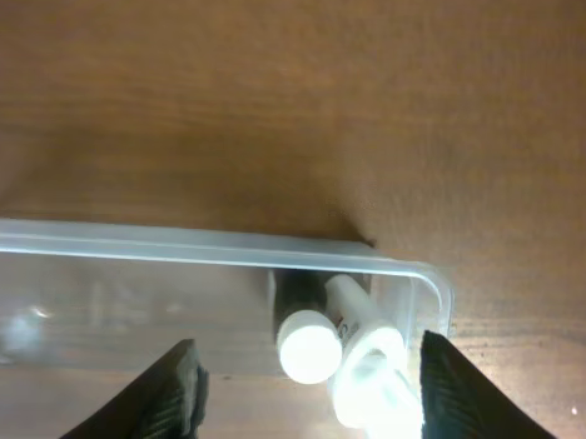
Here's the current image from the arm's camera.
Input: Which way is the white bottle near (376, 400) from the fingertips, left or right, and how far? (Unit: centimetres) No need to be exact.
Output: Right 4 centimetres.
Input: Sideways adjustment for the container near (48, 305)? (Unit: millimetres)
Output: Left 180 millimetres.
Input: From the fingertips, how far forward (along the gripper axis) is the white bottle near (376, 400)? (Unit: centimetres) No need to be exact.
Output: 7 centimetres.
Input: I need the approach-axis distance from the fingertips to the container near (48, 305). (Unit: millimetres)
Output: 167 millimetres.
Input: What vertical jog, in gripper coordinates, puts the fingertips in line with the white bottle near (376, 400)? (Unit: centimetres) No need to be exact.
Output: Down 9 centimetres.
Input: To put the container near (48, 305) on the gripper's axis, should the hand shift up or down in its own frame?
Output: Down.
